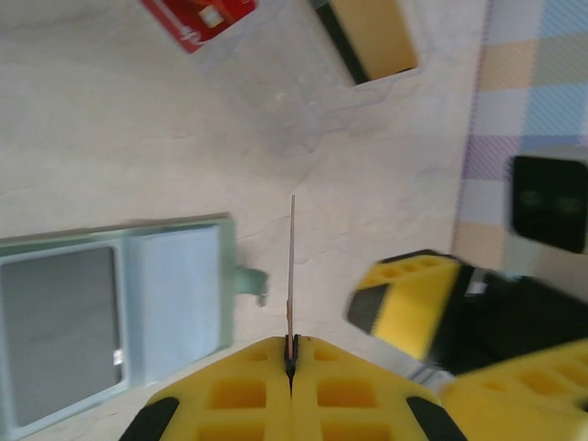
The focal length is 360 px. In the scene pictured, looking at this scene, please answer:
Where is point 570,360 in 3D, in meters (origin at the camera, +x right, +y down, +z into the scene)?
(0.091, 0.045, 0.115)

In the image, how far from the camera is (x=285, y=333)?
345 mm

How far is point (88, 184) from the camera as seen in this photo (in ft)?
0.64

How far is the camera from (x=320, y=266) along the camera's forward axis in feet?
1.22

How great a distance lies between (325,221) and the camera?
1.206 feet

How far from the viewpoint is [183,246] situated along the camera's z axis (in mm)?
237

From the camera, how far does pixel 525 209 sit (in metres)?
0.17

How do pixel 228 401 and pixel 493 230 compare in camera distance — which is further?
pixel 493 230

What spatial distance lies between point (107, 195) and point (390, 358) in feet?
1.60

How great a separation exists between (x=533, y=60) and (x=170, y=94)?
28.47 inches

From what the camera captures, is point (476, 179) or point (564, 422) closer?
point (564, 422)

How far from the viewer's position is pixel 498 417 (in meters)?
0.10

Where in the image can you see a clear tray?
[285,101]

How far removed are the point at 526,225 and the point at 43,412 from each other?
0.863 feet

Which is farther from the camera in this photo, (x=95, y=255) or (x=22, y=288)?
(x=95, y=255)

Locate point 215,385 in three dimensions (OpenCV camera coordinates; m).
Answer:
(-0.014, 0.031, 0.068)

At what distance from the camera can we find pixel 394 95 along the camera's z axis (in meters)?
0.44

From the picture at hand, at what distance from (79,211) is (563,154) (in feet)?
0.77
